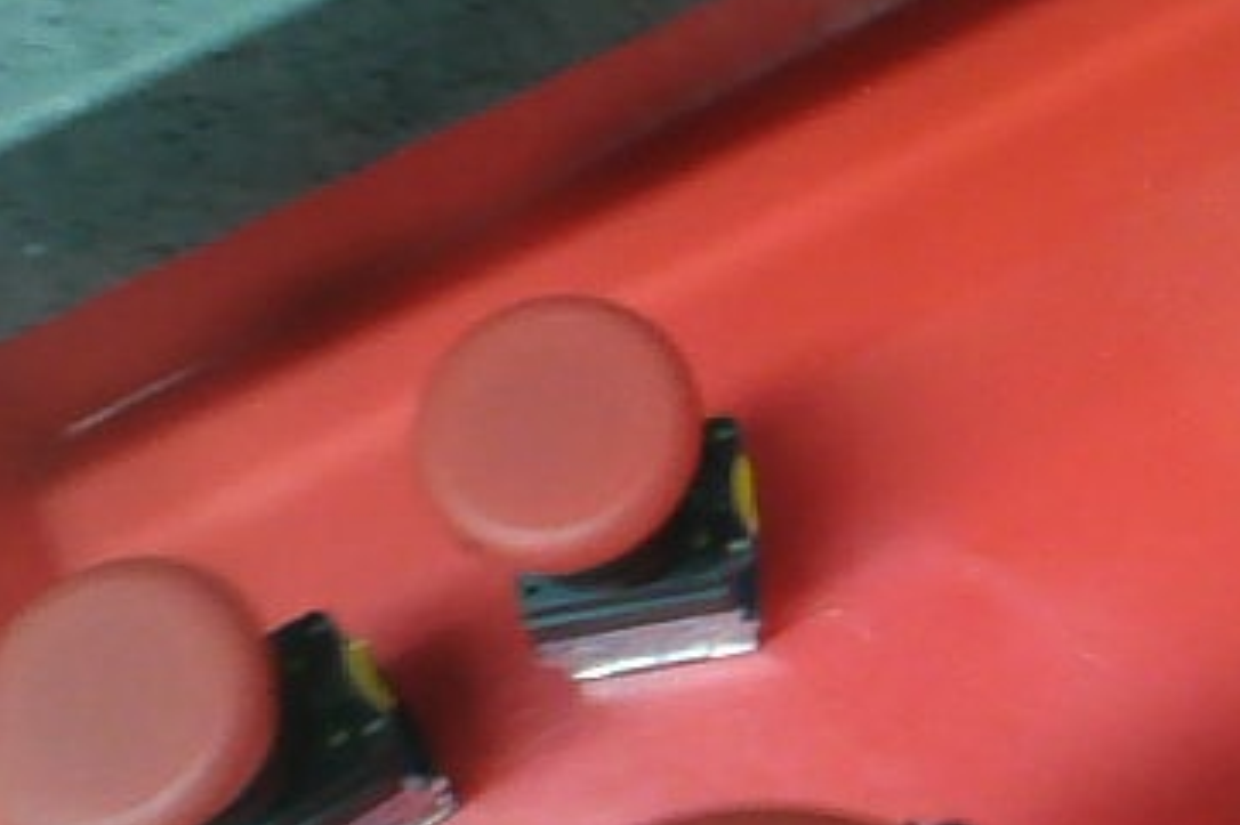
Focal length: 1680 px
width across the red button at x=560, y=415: 3.7cm
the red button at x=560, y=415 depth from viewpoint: 22.0cm
